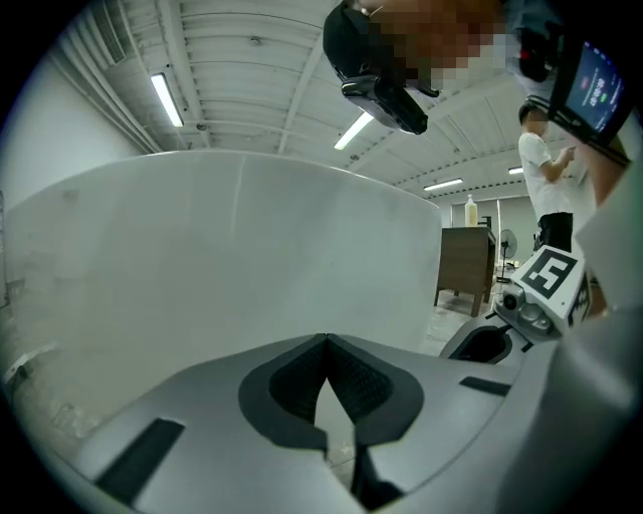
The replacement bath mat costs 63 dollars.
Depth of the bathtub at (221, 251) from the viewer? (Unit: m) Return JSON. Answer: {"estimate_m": 0.16}
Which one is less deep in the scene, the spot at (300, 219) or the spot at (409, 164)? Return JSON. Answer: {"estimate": "spot at (300, 219)"}
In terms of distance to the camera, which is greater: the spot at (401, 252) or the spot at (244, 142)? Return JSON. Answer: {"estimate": "spot at (244, 142)"}
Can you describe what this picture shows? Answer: A gripper with dark jaws is in front of a large, smooth white curved surface in a room with a white beamed ceiling, with a second gripper and people nearby.
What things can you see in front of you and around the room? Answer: I can see a large white curved object, gripper jaws, another gripper with a black-and-white marker, a brown piece of furniture, a bottle, a fan, ceiling lights and people.
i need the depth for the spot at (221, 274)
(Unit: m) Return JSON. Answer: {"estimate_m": 0.16}
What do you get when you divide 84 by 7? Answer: It's 12.
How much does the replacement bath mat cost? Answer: The replacement bath mat costs 63 dollars.
